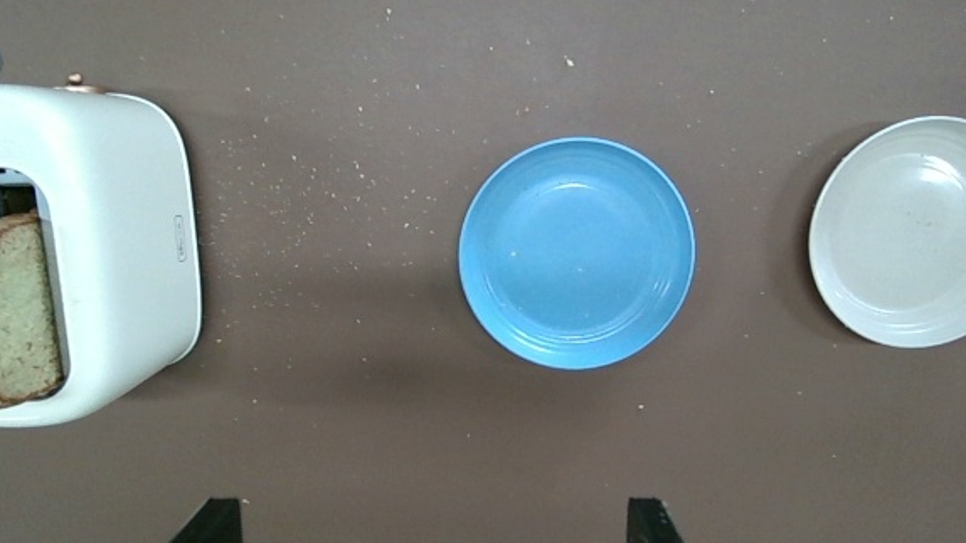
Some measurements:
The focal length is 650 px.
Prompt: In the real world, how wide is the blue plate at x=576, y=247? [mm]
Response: I'd say 197 mm.

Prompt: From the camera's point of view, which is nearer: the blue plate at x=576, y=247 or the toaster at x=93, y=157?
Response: The toaster is nearer.

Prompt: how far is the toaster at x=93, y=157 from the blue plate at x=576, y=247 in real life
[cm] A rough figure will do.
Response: It comes to 37 cm.

